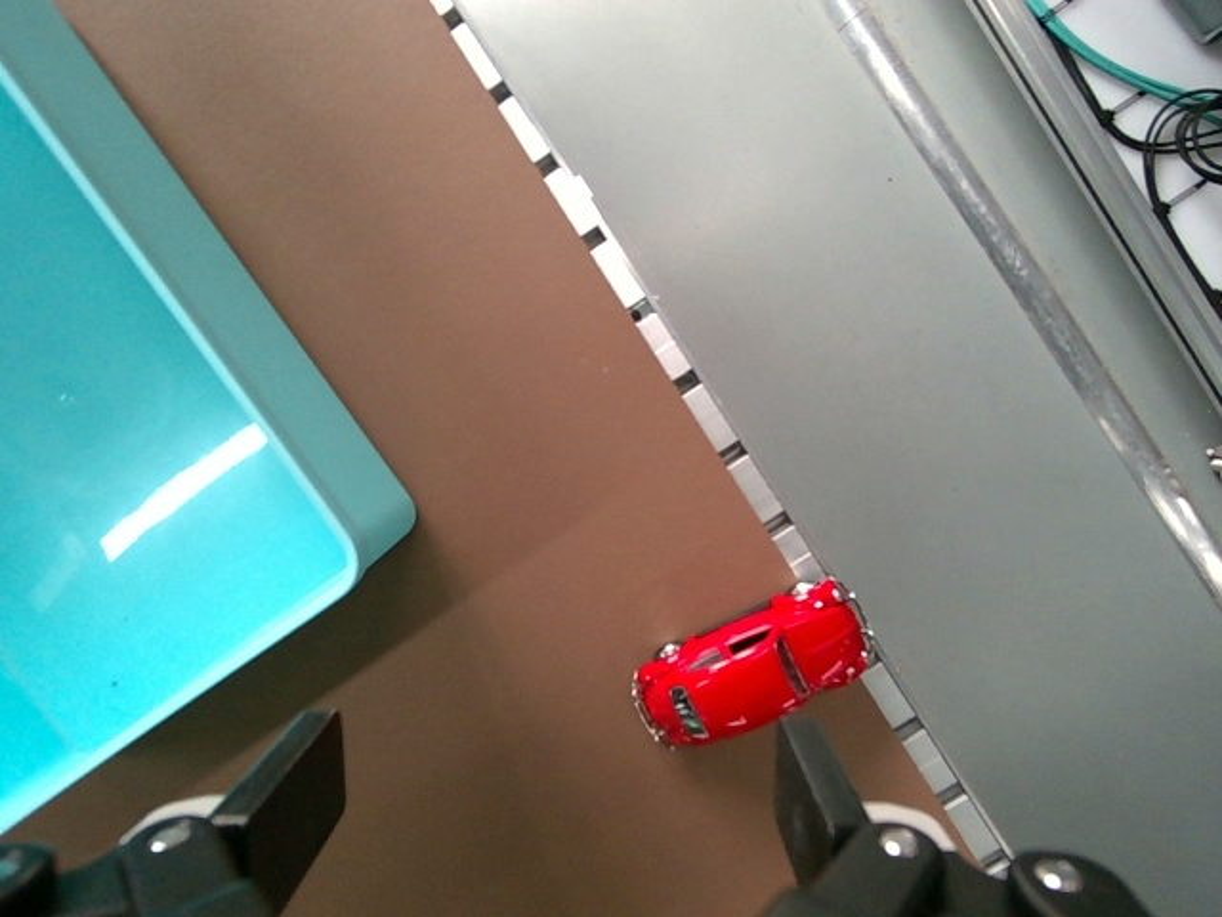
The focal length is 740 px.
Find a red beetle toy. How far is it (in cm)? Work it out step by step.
Pixel: (755, 663)
Edge pixels: (641, 719), (860, 618)
Apparent size = sqrt((860 - 641)^2 + (719 - 618)^2) = 241 px
True size ≈ 11.2 cm
Distance from the camera = focal length * true size / apparent size = 740 * 11.2 / 241 = 34.4 cm
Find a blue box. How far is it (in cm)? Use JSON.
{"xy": [289, 411], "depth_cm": 28.1}
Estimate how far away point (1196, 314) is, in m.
0.948
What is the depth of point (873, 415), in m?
1.085
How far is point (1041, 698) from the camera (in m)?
1.110
